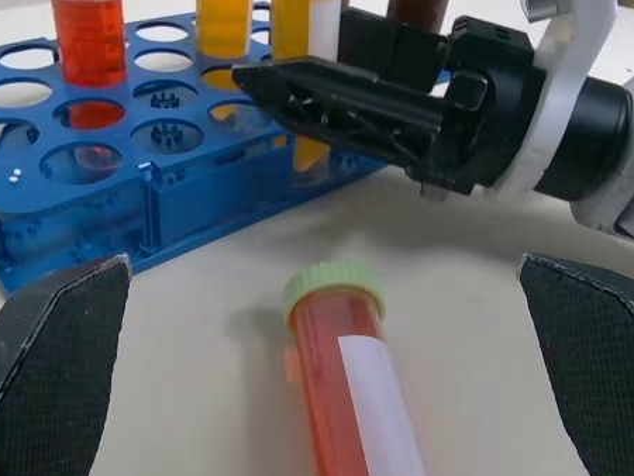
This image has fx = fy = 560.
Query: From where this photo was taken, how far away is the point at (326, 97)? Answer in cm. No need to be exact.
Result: The camera is 19 cm from the point at (326, 97).
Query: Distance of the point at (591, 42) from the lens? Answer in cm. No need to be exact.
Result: Estimated at 18 cm.
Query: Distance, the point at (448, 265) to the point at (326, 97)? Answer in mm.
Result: About 98 mm, straight-line.
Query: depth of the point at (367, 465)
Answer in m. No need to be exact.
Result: Looks like 0.15 m.
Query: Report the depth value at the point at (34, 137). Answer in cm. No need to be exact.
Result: Somewhere near 21 cm.
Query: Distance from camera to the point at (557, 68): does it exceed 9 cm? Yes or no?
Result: Yes
